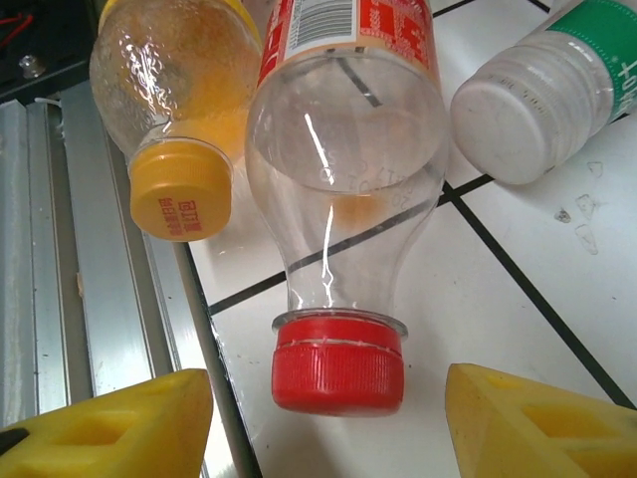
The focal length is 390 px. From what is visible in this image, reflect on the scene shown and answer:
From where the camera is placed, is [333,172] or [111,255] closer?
[333,172]

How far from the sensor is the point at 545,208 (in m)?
0.138

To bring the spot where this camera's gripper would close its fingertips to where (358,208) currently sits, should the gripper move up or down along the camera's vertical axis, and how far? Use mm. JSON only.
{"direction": "up", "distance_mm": 43}

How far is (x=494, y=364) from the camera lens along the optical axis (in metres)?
0.116

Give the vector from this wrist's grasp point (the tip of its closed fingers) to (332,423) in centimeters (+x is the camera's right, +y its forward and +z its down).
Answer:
(0.2, 2.2, 1.8)

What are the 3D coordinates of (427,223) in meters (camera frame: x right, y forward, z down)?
(0.039, 0.142, -0.007)

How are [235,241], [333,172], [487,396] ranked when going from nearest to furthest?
[487,396] < [333,172] < [235,241]

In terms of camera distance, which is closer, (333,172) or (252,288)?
(333,172)

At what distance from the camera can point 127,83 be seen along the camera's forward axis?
12.7cm

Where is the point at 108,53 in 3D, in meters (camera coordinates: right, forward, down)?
(-0.070, 0.130, -0.064)

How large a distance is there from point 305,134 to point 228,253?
65 mm

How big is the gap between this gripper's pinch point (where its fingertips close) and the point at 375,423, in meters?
0.030

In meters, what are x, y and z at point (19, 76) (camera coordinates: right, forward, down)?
(-0.168, 0.219, -0.094)

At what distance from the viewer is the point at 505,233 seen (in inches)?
5.34

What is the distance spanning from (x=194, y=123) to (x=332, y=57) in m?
0.050

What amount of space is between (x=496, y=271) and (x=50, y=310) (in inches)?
6.43

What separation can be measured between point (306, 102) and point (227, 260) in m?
0.070

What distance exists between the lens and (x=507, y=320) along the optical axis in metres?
0.121

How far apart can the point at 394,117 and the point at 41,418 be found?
10.0 centimetres

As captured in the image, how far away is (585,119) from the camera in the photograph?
114mm

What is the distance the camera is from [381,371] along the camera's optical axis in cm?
8.0

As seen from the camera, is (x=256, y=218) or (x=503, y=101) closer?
(x=503, y=101)

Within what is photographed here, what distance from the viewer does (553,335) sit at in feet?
0.384

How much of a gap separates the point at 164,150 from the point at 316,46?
2.02 inches

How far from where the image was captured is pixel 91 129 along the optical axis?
0.199m

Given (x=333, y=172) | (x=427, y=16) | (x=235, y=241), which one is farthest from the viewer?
(x=235, y=241)

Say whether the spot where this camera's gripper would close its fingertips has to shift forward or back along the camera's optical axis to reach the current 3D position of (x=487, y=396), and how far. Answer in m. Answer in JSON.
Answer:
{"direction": "back", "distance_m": 0.021}
